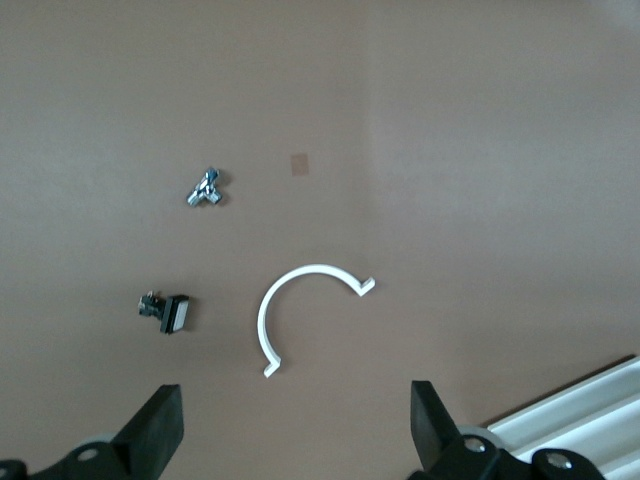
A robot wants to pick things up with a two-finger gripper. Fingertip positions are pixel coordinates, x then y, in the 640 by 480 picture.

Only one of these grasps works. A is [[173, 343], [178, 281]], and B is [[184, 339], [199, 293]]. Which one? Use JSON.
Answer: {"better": "A", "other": "slips"}

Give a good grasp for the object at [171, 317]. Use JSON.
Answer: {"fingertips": [[161, 337], [177, 282]]}

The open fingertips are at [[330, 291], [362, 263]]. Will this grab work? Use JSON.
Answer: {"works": true}

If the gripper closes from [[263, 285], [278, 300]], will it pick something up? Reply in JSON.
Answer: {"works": true}

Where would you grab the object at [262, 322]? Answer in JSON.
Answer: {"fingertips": [[274, 273], [288, 289]]}

